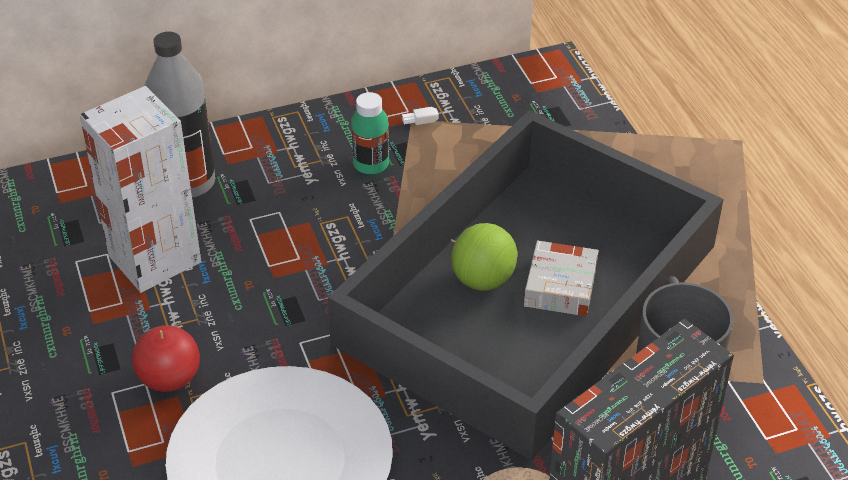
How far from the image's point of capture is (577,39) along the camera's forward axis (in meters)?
3.293

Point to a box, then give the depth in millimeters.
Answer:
(142,187), 1562 millimeters

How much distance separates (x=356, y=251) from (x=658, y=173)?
0.356m

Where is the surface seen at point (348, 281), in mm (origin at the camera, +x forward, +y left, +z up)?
(1564, 80, -44)

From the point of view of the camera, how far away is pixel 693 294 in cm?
153.8

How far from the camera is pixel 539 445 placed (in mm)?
1490

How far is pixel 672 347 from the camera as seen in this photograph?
129.4 centimetres

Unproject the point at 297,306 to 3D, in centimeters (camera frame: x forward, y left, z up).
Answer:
(164.0, 14.0, -7.4)

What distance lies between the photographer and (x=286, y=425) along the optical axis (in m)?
1.517

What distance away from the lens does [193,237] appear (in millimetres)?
1656

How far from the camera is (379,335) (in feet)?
5.018

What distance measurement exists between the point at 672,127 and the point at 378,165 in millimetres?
1417

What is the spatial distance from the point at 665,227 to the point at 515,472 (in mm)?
394

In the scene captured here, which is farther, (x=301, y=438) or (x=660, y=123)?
(x=660, y=123)

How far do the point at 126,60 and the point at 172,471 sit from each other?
0.684 m

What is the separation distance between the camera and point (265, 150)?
5.993 ft

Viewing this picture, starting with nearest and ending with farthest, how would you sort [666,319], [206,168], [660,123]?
[666,319] < [206,168] < [660,123]

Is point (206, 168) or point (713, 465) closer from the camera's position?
point (713, 465)
